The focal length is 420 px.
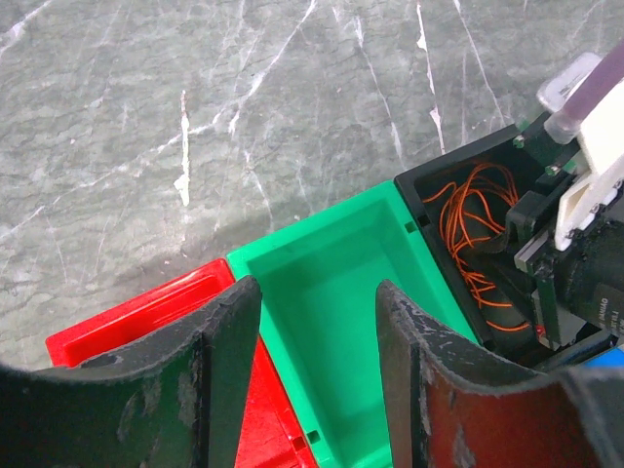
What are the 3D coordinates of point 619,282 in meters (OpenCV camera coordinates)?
(0.146, 0.023, 0.190)

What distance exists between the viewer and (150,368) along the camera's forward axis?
2.83 inches

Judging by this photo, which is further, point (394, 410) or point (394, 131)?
point (394, 131)

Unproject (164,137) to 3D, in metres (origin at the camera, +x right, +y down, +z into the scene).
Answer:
(-0.127, -0.083, 0.372)

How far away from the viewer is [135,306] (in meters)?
0.265

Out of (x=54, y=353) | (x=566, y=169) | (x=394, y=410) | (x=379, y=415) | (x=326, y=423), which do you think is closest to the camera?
(x=394, y=410)

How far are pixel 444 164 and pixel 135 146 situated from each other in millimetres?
259

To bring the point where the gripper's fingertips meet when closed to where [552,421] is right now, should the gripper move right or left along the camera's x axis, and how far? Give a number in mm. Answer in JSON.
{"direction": "right", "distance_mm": 20}

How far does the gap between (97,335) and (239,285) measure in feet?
0.581

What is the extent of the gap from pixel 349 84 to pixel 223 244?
18.0 cm

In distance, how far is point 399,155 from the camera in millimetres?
365

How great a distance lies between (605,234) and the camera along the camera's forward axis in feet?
0.661

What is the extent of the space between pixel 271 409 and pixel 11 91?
35.5cm

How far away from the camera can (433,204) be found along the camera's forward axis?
0.335 metres

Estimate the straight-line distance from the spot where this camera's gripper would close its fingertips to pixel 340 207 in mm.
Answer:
133

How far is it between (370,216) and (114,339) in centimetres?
18.8

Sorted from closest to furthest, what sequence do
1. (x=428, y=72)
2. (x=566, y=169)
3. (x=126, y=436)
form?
1. (x=126, y=436)
2. (x=566, y=169)
3. (x=428, y=72)

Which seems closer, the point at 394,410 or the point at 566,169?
the point at 394,410

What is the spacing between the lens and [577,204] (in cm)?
18.3

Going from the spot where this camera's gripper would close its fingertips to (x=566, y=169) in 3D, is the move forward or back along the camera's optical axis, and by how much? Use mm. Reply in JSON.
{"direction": "forward", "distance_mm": 30}

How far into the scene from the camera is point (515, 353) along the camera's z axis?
32.3cm

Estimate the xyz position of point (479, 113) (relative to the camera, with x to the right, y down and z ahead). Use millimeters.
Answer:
(151, -109, 371)

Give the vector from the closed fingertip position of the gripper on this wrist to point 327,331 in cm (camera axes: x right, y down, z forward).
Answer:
(1.0, 5.9, 18.5)

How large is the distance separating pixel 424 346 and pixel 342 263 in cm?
26.0

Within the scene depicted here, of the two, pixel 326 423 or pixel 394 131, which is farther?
pixel 394 131

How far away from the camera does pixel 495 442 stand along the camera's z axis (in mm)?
48

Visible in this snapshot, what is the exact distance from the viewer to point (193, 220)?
1.172 feet
